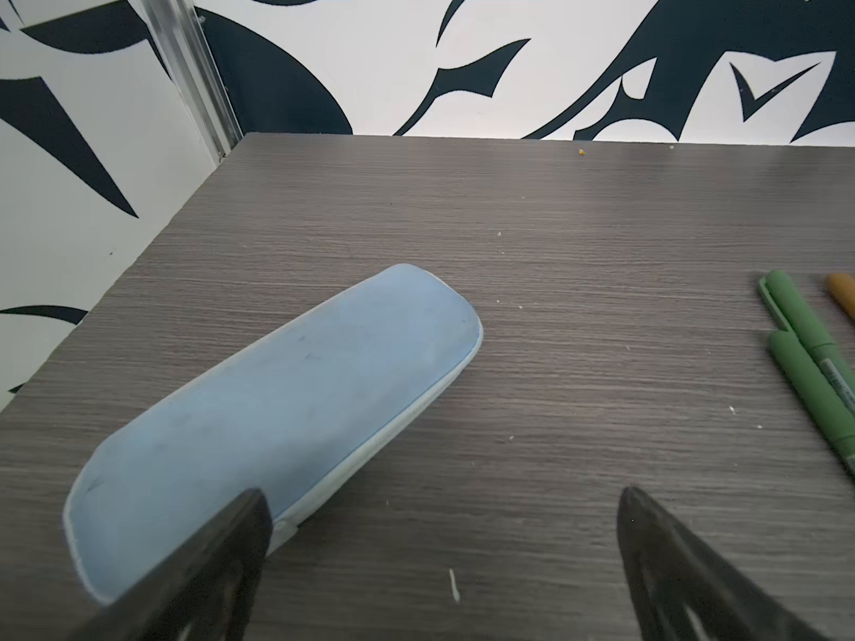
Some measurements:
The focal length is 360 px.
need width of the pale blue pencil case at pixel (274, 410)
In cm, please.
About 7.2 cm
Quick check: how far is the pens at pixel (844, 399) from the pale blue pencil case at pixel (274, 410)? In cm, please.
About 28.0 cm
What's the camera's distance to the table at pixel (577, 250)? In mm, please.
About 273 mm
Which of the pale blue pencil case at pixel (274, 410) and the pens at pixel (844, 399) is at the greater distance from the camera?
The pens
